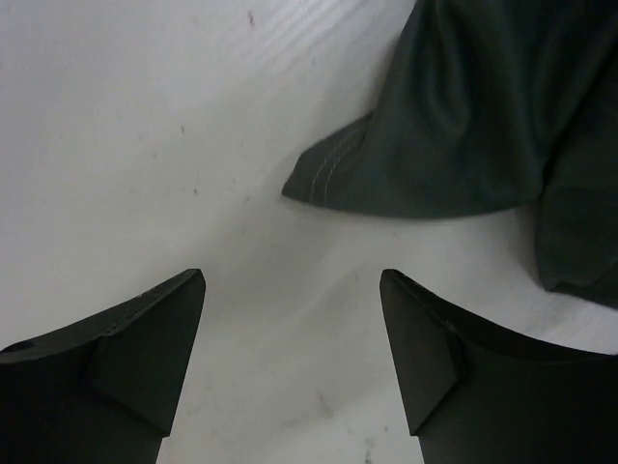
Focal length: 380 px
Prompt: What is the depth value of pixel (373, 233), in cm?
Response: around 18.6 cm

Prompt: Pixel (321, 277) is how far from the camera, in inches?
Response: around 7.5 in

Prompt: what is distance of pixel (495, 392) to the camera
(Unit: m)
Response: around 0.061 m

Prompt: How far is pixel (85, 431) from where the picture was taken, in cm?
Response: around 7.3 cm

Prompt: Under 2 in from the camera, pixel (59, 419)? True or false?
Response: false

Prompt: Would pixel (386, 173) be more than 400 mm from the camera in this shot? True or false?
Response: false

